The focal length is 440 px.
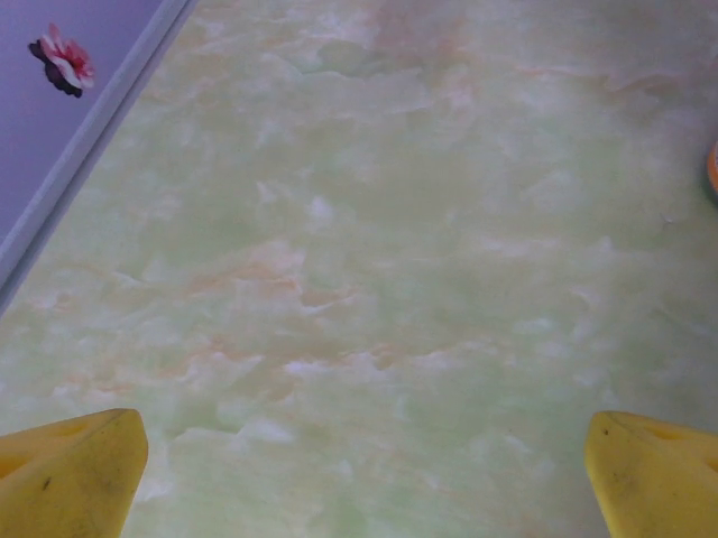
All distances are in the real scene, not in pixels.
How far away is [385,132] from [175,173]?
107mm

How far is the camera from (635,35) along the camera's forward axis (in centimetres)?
21.4

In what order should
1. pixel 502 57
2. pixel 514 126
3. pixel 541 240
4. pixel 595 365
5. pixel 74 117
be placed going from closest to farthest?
pixel 595 365 < pixel 541 240 < pixel 514 126 < pixel 502 57 < pixel 74 117

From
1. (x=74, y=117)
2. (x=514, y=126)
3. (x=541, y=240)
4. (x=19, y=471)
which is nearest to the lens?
(x=19, y=471)

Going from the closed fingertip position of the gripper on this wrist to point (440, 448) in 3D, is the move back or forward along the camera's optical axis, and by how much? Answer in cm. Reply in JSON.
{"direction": "forward", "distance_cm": 4.9}

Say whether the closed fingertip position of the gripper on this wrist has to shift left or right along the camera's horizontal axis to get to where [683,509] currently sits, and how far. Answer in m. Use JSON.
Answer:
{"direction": "right", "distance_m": 0.049}

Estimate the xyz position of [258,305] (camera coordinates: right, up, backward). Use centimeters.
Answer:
(-4.1, -1.5, -17.9)

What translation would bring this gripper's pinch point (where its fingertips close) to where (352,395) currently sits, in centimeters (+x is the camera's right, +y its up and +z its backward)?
(-0.3, -1.5, -6.2)

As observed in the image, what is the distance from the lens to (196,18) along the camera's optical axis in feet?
0.93

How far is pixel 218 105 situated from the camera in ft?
0.79

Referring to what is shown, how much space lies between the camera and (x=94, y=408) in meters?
0.17

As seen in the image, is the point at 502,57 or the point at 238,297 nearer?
the point at 238,297

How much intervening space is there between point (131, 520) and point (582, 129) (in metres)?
0.23

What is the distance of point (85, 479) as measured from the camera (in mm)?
76

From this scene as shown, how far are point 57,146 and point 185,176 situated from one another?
139mm

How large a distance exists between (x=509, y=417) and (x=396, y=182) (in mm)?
107

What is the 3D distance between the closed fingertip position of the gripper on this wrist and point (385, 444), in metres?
0.06

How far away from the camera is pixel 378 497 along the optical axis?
14.1 cm

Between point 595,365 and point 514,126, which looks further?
point 514,126

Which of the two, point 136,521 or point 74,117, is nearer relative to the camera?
point 136,521

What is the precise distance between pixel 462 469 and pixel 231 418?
0.271ft

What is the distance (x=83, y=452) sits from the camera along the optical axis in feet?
0.25

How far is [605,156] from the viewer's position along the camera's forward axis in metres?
0.19

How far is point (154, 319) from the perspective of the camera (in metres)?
0.18

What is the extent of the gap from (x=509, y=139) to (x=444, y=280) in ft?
0.25

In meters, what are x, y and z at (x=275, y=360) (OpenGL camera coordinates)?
(-0.032, -0.035, -0.168)

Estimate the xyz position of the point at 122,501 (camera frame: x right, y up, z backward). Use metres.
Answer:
(-0.047, -0.047, -0.088)
